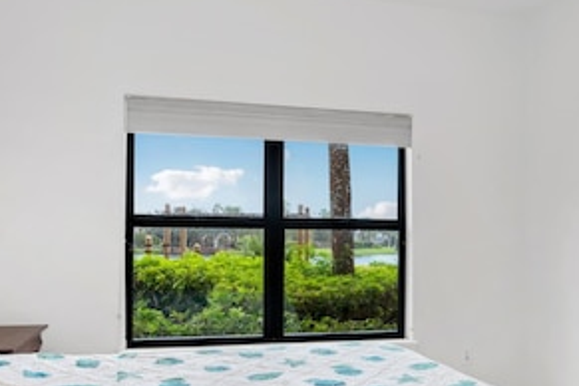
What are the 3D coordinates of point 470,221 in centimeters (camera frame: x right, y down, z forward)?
(117, 19, 373)

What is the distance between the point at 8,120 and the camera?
10.4 feet

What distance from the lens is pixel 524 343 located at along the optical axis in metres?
3.72

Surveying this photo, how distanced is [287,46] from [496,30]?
1427mm

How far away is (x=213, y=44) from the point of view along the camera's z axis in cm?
344

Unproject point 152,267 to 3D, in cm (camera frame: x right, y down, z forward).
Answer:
(-79, 45, 346)

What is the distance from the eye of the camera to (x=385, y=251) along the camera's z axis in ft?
12.3

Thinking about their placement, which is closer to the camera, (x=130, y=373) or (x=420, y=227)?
(x=130, y=373)

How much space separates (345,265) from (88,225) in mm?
1540

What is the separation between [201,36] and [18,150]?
116 cm

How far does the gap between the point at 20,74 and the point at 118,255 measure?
41.8 inches

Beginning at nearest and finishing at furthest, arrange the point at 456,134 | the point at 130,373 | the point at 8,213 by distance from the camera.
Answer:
the point at 130,373
the point at 8,213
the point at 456,134

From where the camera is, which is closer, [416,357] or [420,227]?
[416,357]

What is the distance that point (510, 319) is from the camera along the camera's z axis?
3.73 meters

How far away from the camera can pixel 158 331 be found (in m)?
3.44

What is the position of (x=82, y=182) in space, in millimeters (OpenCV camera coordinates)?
(-1100, -45, 3237)

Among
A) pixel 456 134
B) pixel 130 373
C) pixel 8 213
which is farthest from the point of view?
pixel 456 134

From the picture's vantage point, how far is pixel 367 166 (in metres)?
3.80

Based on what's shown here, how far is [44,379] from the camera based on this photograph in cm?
180

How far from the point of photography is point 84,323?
125 inches

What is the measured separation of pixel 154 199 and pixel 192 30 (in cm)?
98

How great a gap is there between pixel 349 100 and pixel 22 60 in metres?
1.80
